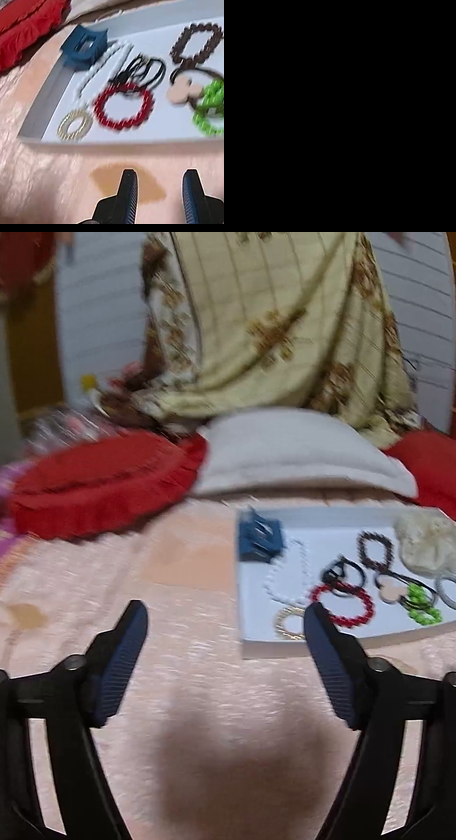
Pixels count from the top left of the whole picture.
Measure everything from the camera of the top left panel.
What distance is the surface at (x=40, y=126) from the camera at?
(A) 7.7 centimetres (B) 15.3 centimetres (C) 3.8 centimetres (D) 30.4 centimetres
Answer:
(D) 30.4 centimetres
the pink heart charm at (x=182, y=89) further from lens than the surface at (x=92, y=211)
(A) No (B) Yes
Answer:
(B) Yes
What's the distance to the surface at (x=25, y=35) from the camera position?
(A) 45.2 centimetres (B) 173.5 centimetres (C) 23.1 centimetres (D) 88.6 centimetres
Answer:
(A) 45.2 centimetres
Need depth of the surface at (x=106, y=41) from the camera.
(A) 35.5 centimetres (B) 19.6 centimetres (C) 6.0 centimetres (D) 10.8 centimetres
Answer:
(A) 35.5 centimetres
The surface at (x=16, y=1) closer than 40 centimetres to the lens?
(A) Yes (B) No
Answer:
(B) No
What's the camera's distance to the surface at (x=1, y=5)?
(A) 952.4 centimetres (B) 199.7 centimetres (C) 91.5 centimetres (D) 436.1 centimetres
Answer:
(C) 91.5 centimetres
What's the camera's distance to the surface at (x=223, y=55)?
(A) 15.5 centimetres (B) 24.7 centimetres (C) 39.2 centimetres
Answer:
(B) 24.7 centimetres
